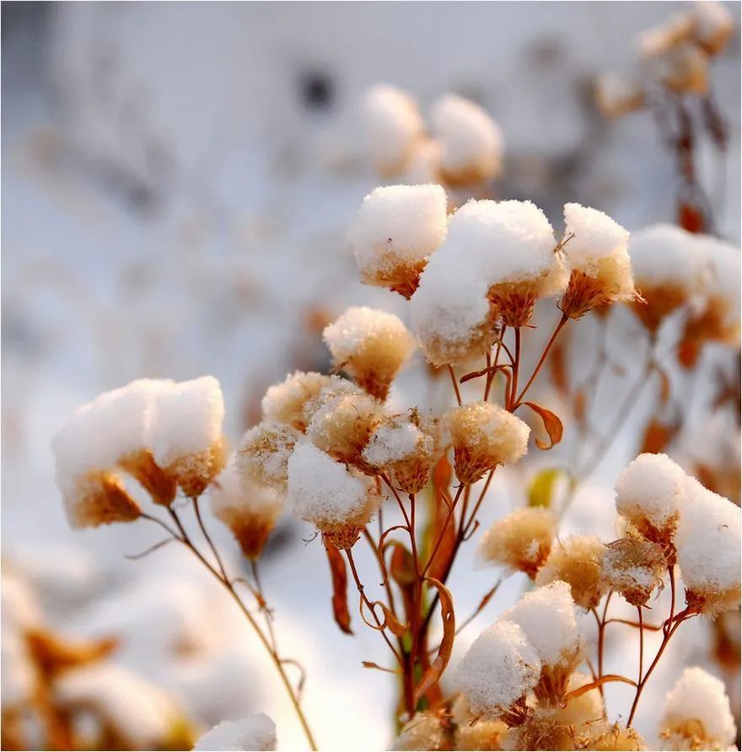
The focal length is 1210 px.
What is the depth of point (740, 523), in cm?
18.5
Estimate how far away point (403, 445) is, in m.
0.174
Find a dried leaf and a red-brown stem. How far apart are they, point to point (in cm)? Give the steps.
Dried leaf: at (445, 641), depth ≈ 19.0 cm
Red-brown stem: at (540, 359), depth ≈ 18.1 cm
Difference in the image plane ≈ 4.6 cm
Depth difference = 19.0 - 18.1 = 0.9 cm
Total distance = √(difference in the image plane² + depth difference²) = √(4.6² + 0.9²) = 4.7 cm
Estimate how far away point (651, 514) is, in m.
0.186
